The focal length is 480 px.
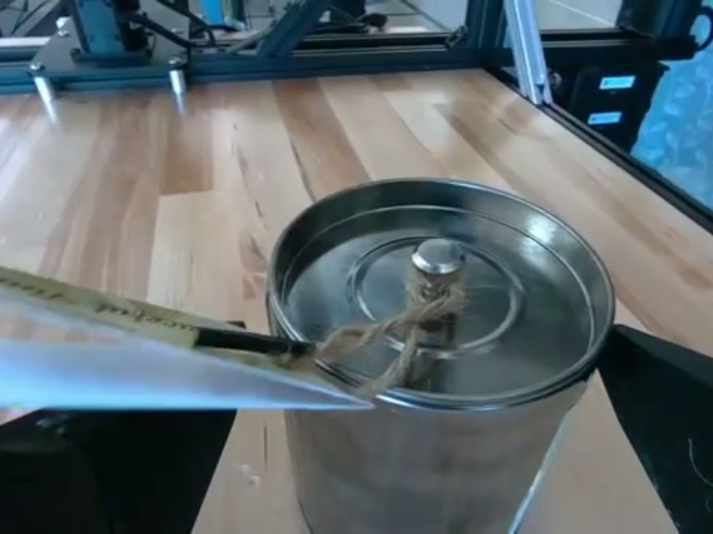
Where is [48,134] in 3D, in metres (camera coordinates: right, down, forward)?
(-0.229, -0.099, 0.368)

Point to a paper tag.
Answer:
[104,371]

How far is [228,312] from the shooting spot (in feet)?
0.725

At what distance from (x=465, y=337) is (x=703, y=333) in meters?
0.178

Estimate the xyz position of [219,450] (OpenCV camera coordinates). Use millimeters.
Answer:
(-27, 36, 94)

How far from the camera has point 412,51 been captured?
0.495m

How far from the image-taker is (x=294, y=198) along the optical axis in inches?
11.80

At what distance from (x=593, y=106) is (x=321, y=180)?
16.37 inches

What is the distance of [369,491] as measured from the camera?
106 millimetres

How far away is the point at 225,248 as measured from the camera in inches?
10.20

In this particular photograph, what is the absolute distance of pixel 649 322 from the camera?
8.48 inches

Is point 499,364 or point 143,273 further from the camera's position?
point 143,273

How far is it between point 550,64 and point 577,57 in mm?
32

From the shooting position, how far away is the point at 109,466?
6.3cm

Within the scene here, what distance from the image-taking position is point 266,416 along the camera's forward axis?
0.586 feet

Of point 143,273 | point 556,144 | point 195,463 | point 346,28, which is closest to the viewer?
point 195,463

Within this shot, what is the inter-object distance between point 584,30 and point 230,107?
442 millimetres

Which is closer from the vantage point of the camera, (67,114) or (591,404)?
(591,404)
